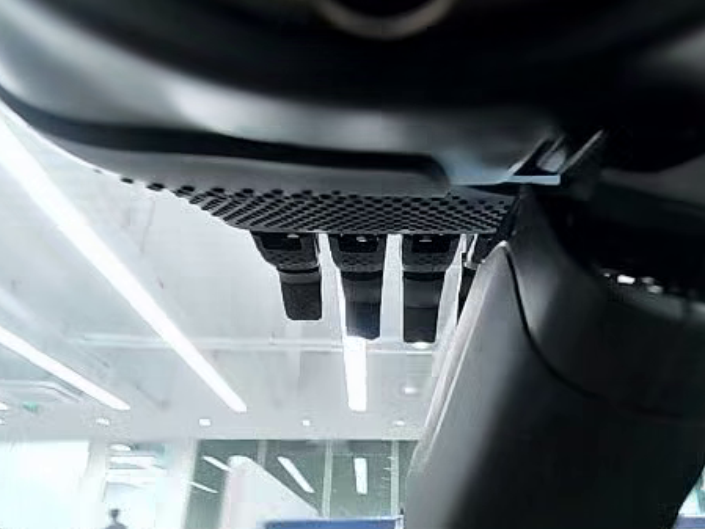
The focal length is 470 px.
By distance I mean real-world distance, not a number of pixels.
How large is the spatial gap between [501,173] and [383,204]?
0.029 m

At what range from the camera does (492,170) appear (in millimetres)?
61

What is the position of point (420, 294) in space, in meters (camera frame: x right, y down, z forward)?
(0.024, 0.010, 0.162)

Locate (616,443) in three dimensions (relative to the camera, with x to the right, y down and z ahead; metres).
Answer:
(0.032, 0.021, 0.052)

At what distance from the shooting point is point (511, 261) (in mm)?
60

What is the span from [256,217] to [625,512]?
76 mm

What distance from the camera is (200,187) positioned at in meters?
0.076

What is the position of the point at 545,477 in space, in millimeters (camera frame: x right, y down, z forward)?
(24, 27, 56)

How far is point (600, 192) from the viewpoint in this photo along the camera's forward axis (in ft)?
0.176

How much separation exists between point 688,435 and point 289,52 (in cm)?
6.1

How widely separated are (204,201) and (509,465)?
63 mm

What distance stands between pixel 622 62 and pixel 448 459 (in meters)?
0.052

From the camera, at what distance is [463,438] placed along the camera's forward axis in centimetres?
6.2

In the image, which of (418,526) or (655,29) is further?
(418,526)

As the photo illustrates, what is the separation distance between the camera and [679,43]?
0.047 meters

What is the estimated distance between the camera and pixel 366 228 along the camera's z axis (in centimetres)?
10.2

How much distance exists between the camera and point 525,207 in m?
0.060

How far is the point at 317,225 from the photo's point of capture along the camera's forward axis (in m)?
0.098

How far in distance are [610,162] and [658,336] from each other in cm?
2.0
